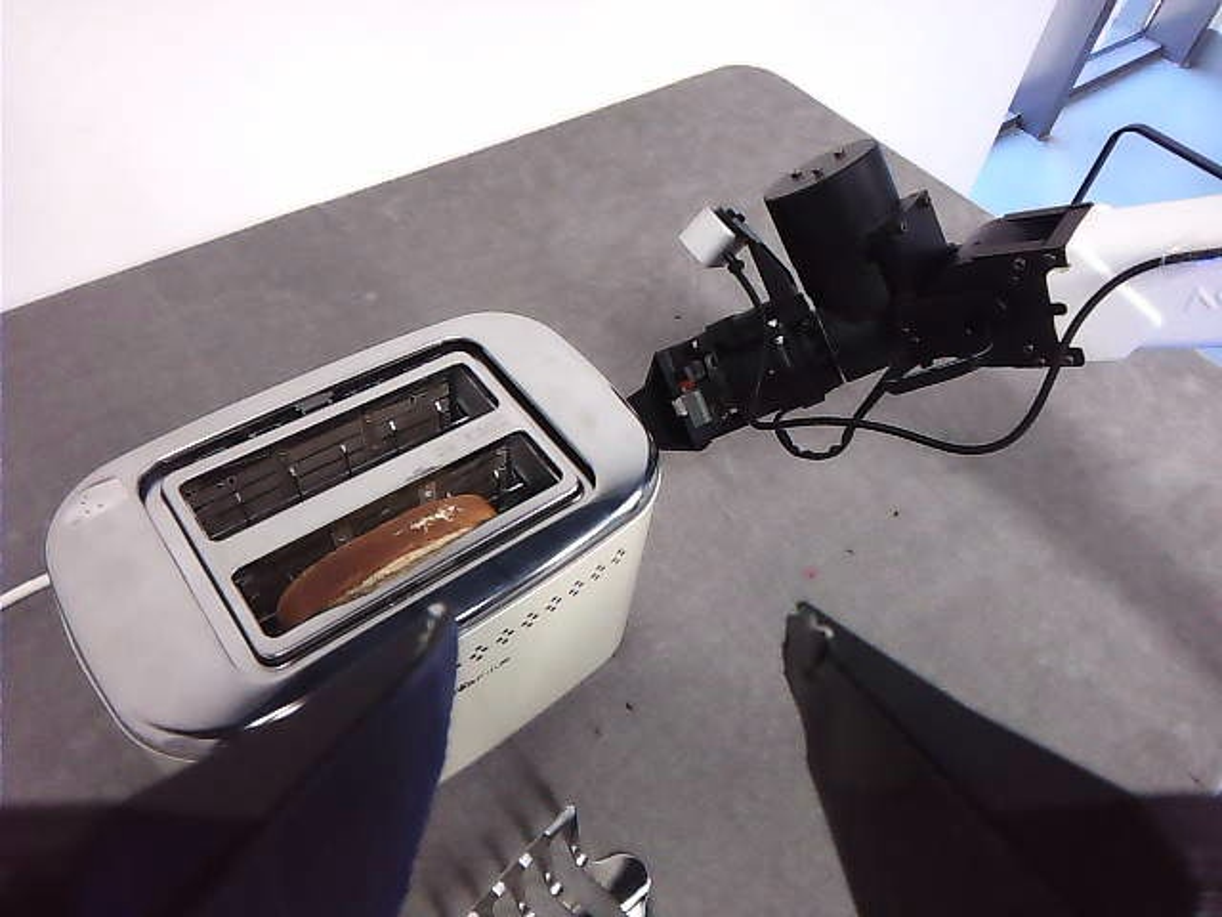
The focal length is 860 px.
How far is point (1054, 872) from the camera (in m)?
0.067
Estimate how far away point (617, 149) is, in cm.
89.6
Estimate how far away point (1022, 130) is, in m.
2.677
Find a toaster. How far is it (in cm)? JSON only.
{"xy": [554, 597], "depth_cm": 38.9}
